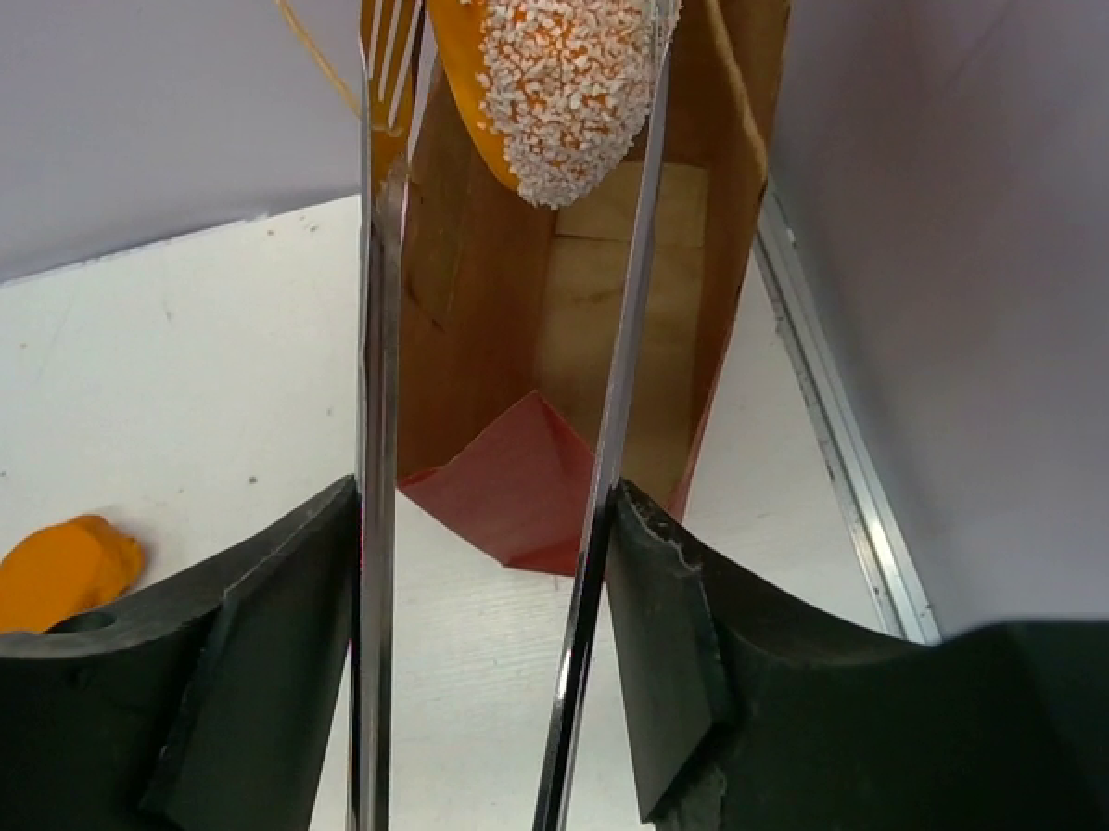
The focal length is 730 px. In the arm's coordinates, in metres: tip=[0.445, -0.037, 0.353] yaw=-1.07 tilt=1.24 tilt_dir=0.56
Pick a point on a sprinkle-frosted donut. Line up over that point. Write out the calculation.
Sprinkle-frosted donut: at (564, 60)
Where the gripper would land: (592, 619)
Error right in the picture ~ 0.021 m (measured in the arm's xy plane; from this camera angle, the point appears left of the landing spot)
Error up in the picture ~ 0.080 m
Picture right, in the arm's axes = (cos(yaw), sin(yaw)) = (cos(-1.07), sin(-1.07)) = (0.480, -0.877)
Picture up, in the arm's axes = (-sin(yaw), cos(yaw)) = (0.877, 0.480)
Move = error right * picture right + error up * picture up = 0.021 * (0.480, -0.877) + 0.080 * (0.877, 0.480) = (0.080, 0.020) m
Goal = tip + move = (0.445, -0.037) + (0.080, 0.020) = (0.525, -0.017) m
Distance to move = sqrt(0.080**2 + 0.020**2) = 0.082 m
Already lined up (within 0.02 m)? 0.082 >= 0.02, so no
